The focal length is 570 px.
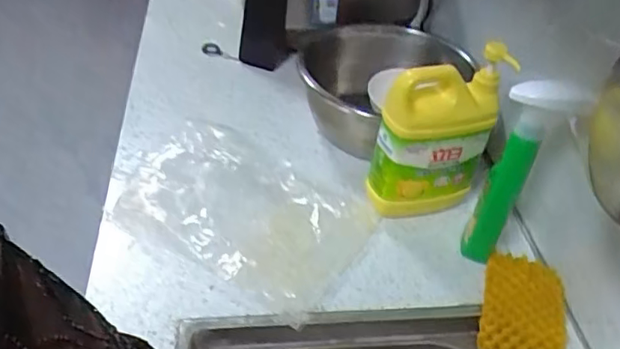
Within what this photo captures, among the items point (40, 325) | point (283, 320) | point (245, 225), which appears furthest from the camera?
point (245, 225)

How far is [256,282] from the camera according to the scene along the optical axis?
2.090 ft

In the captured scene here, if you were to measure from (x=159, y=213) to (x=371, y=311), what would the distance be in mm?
279

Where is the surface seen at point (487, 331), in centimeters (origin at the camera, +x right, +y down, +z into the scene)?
(19.7, 17.4, 63.3)

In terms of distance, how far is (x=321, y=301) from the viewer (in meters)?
0.63

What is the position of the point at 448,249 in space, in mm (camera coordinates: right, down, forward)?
(171, 93, 706)

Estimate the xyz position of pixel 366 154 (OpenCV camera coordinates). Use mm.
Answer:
(74, -26, 744)

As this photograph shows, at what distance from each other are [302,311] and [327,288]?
0.123ft

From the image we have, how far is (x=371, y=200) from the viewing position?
2.355 feet

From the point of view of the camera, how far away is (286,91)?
82.3cm

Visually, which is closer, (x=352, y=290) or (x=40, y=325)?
(x=40, y=325)

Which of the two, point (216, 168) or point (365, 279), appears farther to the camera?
point (216, 168)

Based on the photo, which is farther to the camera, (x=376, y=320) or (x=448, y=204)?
(x=448, y=204)

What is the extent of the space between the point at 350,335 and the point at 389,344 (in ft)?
0.15

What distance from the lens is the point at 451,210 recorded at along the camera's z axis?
730 mm

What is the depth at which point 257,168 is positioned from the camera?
0.73 m

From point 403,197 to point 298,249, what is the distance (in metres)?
0.14

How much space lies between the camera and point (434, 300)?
0.66 meters

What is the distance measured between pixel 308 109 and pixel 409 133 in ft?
0.68

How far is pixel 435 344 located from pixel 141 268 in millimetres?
346

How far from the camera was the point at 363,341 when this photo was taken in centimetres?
64.2

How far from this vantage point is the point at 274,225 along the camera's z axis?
68.1 centimetres

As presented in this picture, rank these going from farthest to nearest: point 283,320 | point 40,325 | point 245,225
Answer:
point 245,225 → point 283,320 → point 40,325
